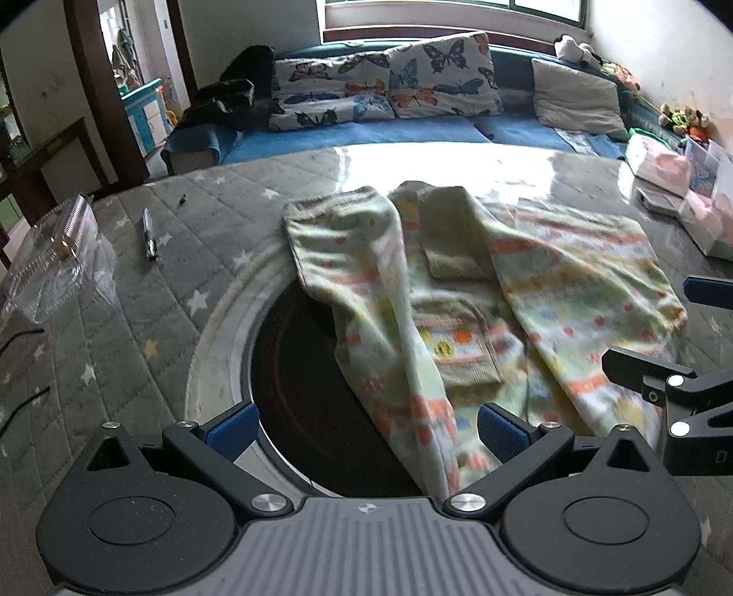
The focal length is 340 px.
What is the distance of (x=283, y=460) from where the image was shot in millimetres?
193

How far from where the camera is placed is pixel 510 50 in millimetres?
1333

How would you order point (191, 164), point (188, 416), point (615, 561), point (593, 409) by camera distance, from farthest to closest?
point (191, 164) → point (188, 416) → point (593, 409) → point (615, 561)

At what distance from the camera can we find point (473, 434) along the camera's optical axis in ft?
0.603

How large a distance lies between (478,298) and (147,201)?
48.3cm

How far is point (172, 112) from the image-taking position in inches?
105.40

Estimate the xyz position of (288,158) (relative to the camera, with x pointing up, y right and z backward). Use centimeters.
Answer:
(23.9, -11.7, -44.5)

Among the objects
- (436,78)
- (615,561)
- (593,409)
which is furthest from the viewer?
(436,78)

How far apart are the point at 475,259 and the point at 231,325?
8.20 inches

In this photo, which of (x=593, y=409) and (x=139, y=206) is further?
(x=139, y=206)

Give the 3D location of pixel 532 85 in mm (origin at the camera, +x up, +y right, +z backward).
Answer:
(1347, 925, -1416)

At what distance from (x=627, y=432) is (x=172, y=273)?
370 mm

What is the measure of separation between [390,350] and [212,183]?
0.388 m

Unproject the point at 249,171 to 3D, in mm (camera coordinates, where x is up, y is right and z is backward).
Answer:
(217, -171, -432)

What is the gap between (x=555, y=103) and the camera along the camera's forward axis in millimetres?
1385

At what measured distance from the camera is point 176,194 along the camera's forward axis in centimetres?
41.6

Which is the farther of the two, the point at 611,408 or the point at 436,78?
the point at 436,78

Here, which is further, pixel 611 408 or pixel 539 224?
pixel 539 224

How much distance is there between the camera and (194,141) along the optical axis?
3.471 feet

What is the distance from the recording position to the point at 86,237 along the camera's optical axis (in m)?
0.335

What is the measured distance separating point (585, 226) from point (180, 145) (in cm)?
136.4

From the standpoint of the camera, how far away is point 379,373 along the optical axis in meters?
0.202

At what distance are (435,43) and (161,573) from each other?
1.939 m
